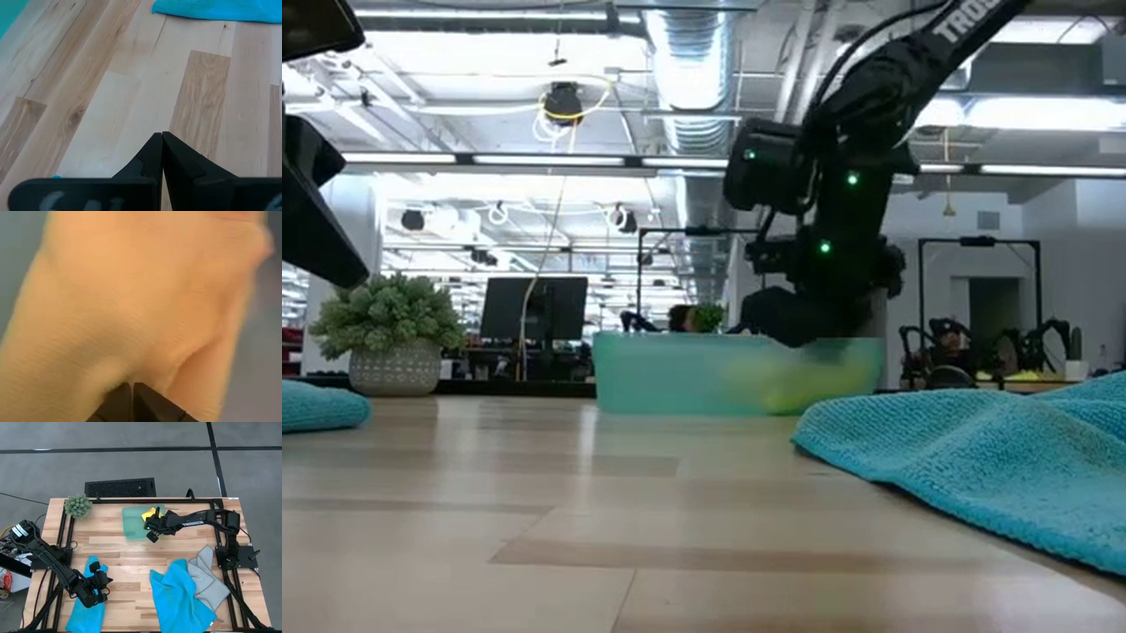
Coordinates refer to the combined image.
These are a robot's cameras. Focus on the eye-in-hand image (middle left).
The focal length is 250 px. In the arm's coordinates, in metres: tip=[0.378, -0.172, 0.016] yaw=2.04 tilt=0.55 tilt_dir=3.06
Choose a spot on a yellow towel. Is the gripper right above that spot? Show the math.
Yellow towel: at (121, 325)
Going straight down, the gripper lands at: (110, 387)
Gap right in the image ≈ -0.003 m
Gap up in the image ≈ 0.030 m
Image right, in the arm's axes = (cos(yaw), sin(yaw)) = (cos(2.04), sin(2.04)) = (-0.452, 0.892)
Image up, in the arm's axes = (-sin(yaw), cos(yaw)) = (-0.892, -0.452)
Move = gap right × image right + gap up × image up = -0.003 × (-0.452, 0.892) + 0.030 × (-0.892, -0.452) = (-0.025, -0.016) m
Goal = tip + move = (0.378, -0.172) + (-0.025, -0.016) = (0.353, -0.188) m
Length of the move = √((-0.025)² + (-0.016)²) = 0.030 m
Lined up (within 0.02 m)? 0.030 ≥ 0.02, so no
